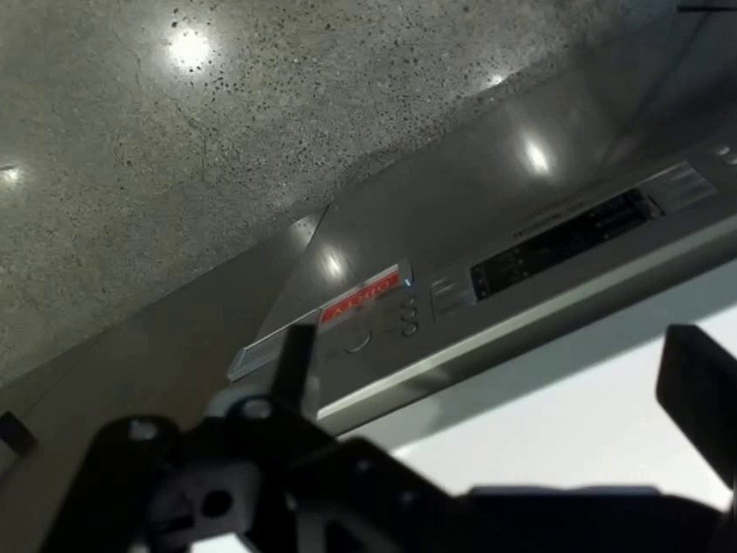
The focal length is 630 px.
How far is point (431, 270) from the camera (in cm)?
50.9
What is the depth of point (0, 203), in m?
1.245
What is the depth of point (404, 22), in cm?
105.0
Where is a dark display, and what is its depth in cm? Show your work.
Pixel: (606, 221)
Endpoints: (473, 283), (645, 202)
Apparent span = √((645 − 473)² + (283 − 202)²) = 190 px
Real span ≈ 11.5 cm
Distance = focal length × real span ÷ apparent span = 630 × 11.5 ÷ 190 = 38.1 cm
